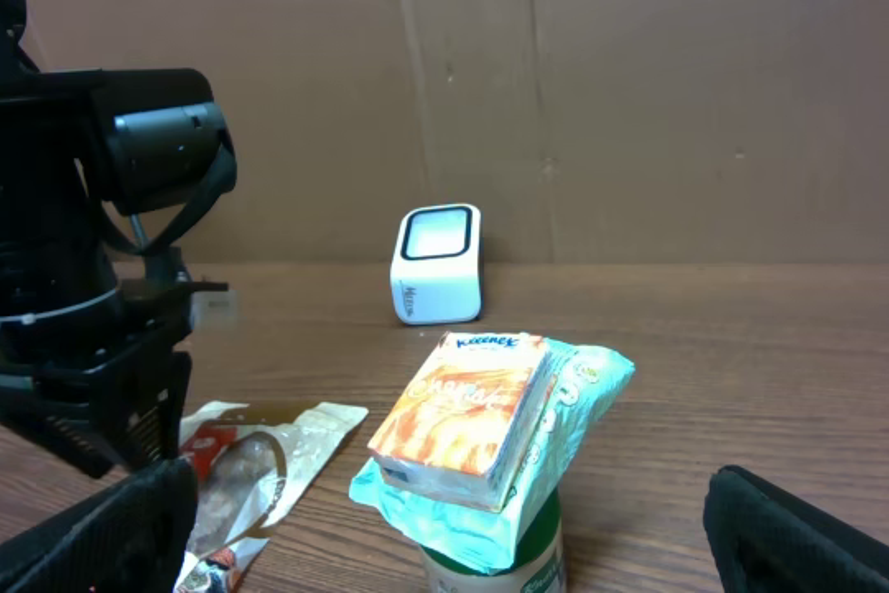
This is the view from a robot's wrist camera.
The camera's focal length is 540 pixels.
required vertical fingertip shift to the green-lidded jar at (540, 562), wrist frame	down 12.1 cm
fingertip plane to the green-lidded jar at (540, 562)	8.3 cm
the green-lidded jar at (540, 562) left-right relation to gripper	right
